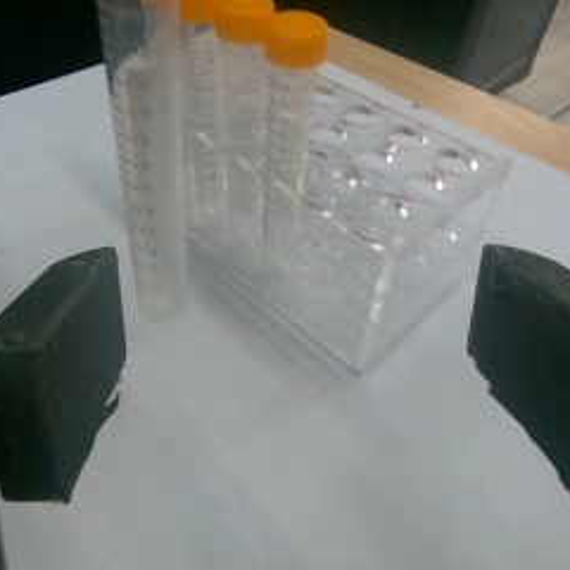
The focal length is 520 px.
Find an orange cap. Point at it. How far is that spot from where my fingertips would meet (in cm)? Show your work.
Where the fingertips would meet: at (301, 315), depth ≈ 11.2 cm
Orange cap: at (298, 29), depth ≈ 16.5 cm
Ahead = object depth − fingertip depth = 16.5 − 11.2 = 5.3 cm
Right of the fingertips ≈ 0.3 cm
Down from the fingertips ≈ -8.8 cm
Total distance = √(ahead² + right² + down²) = √(5.3² + 0.3² + (-8.8)²) = 10.3 cm
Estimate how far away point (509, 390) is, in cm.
9.1
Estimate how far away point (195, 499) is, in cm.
18.1
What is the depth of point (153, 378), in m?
0.214
